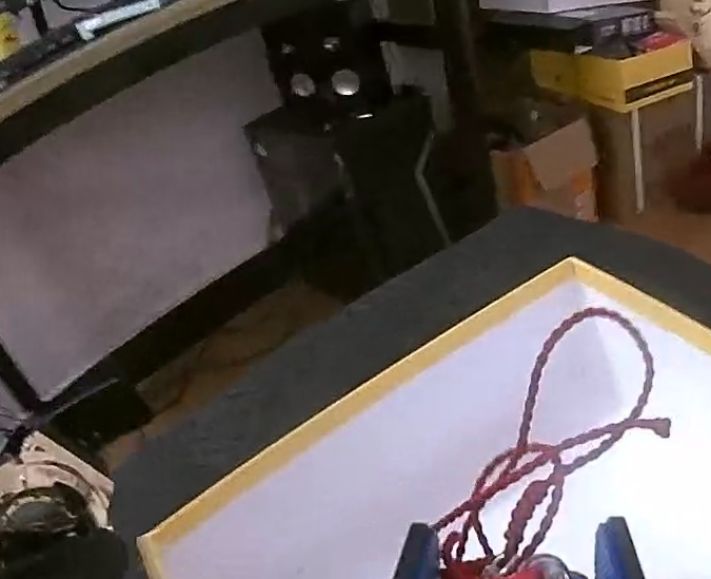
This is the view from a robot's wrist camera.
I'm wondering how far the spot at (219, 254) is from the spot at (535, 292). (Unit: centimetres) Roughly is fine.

114 cm

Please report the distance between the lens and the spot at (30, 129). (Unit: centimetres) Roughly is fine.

66 cm

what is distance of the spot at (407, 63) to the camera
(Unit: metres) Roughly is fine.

1.23 m

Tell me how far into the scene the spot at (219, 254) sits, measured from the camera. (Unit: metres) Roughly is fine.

1.45 m

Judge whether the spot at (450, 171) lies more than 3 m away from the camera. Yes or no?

no

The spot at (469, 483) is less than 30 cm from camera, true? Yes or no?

no

